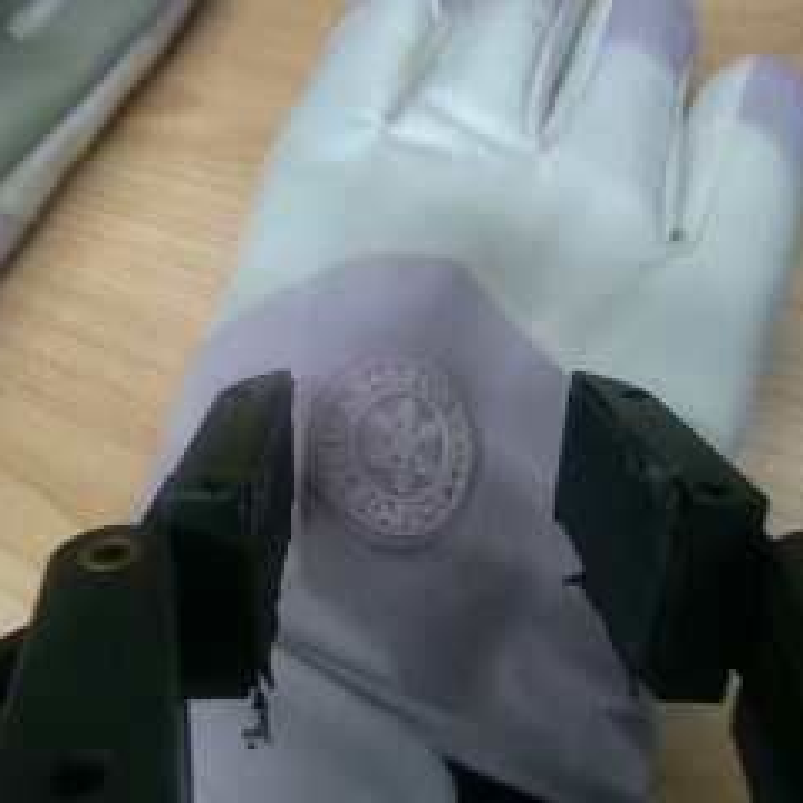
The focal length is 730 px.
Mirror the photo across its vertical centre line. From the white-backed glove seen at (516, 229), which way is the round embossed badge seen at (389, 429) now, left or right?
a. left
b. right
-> b
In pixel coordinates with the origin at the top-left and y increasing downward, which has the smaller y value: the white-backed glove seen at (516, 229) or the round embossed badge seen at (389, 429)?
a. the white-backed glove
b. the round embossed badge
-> a
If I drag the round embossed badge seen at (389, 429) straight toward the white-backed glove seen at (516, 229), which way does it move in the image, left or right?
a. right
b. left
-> a
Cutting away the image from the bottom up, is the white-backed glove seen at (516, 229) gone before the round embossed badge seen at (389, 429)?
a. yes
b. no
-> b
